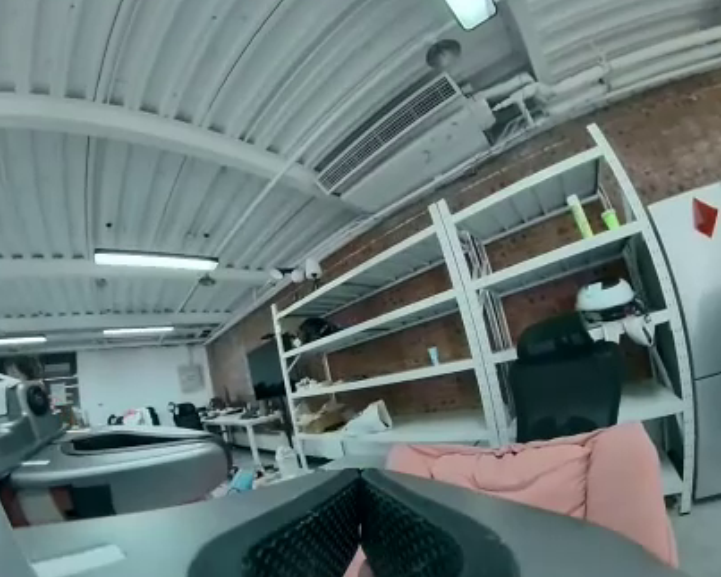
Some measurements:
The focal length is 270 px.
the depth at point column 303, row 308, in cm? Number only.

268.0

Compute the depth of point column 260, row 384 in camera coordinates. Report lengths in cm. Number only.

343.0

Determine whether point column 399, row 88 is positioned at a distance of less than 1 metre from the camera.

no

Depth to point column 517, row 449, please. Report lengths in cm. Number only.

51.7

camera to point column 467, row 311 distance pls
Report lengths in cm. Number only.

148.5

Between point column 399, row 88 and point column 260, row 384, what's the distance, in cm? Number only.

361.9

